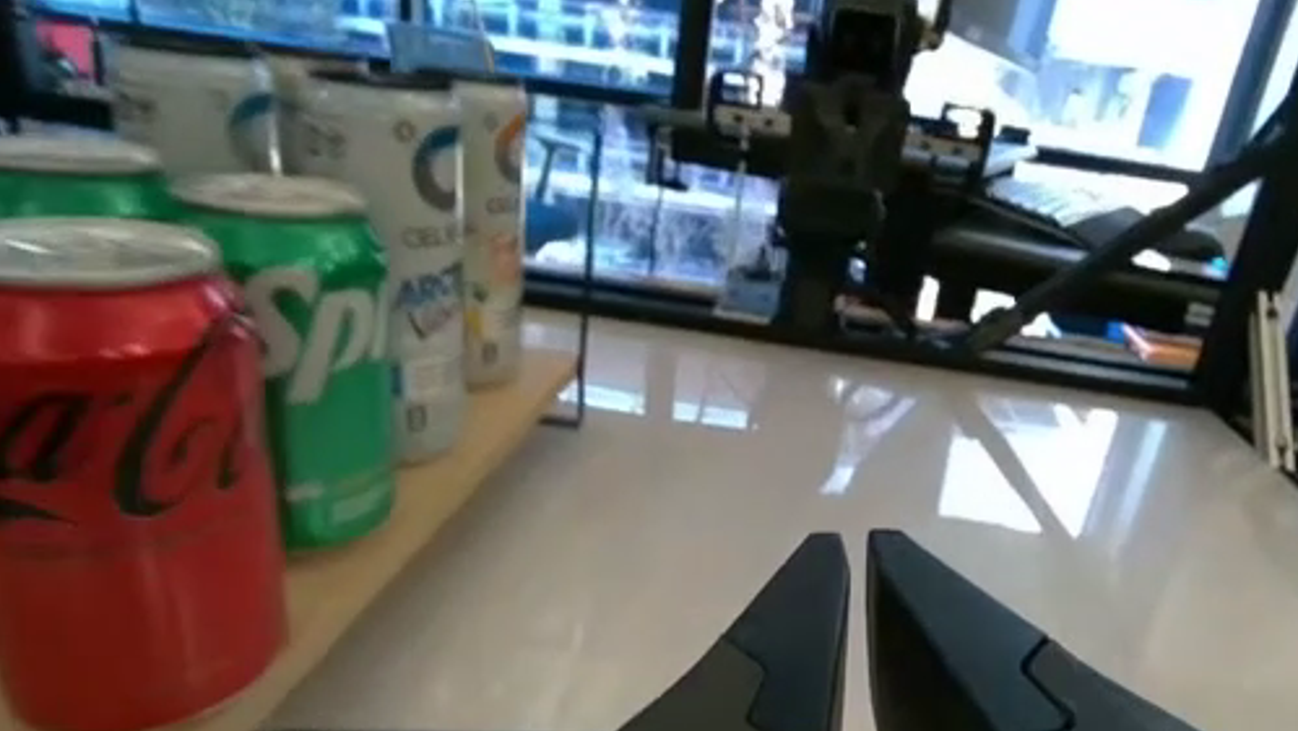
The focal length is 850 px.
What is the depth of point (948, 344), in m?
0.726
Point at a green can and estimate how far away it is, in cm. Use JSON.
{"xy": [284, 222], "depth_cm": 24.7}
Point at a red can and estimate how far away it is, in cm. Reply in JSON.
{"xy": [81, 326], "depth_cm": 17.4}
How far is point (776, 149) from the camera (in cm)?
53.7
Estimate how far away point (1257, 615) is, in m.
0.438
